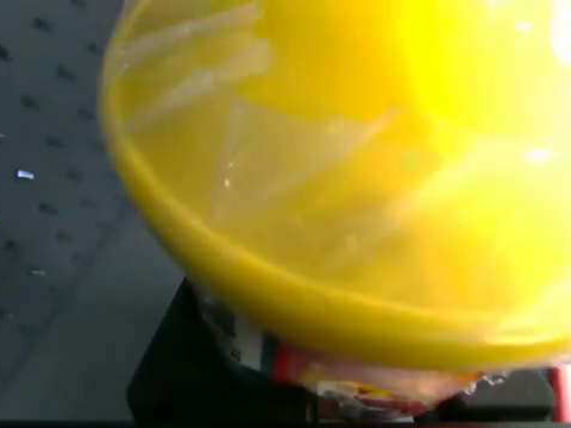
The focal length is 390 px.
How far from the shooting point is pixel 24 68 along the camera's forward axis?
7.20 inches

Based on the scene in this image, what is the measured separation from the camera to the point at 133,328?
0.718 feet

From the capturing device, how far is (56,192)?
21.5cm

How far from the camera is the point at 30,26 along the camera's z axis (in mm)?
181

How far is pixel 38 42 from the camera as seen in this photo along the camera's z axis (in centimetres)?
18.7

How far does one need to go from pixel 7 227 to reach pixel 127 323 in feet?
0.257

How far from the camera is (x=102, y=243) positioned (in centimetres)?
25.2

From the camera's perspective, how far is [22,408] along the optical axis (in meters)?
0.200

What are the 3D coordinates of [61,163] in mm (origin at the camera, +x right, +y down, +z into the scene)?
(-123, -28, 215)

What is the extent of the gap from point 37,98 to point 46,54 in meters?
0.022

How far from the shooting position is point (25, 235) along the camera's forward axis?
20.2 centimetres

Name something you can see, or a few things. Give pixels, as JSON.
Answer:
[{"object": "lid", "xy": [383, 178]}]

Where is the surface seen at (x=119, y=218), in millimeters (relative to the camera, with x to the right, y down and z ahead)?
(-111, 3, 261)

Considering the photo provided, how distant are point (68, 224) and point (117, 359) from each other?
0.271ft

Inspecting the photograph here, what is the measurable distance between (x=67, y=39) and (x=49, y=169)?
0.068 meters
